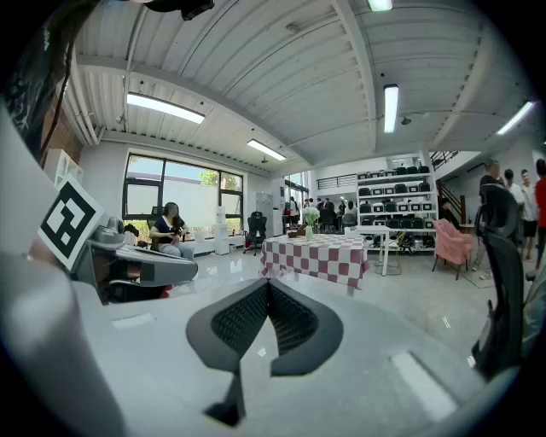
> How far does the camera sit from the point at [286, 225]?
Roughly 5.69 m.
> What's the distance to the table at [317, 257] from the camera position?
Approximately 0.83 m.
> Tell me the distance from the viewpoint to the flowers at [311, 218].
Somewhere near 1.04 m.
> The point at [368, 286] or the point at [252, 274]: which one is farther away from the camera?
The point at [252, 274] is further away.
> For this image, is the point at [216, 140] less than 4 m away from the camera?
Yes
